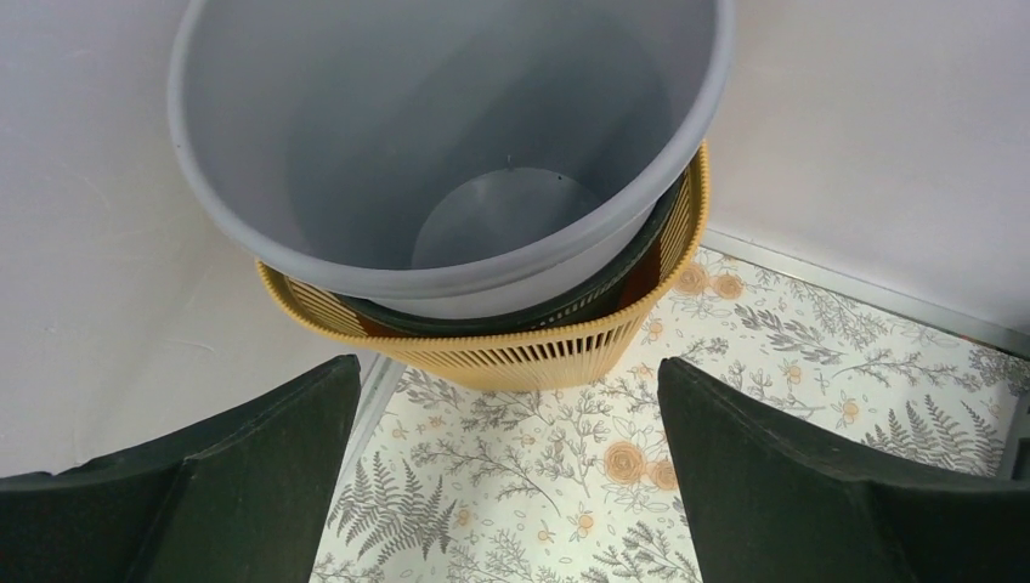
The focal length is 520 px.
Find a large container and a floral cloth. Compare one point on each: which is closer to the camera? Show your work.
Large container: pixel (434, 148), depth ≈ 42.7 cm
Floral cloth: pixel (513, 488), depth ≈ 50.6 cm
Depths: 42.7 < 50.6
Answer: large container
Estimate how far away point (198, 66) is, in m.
0.23
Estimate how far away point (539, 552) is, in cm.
48.5
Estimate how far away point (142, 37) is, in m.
0.24
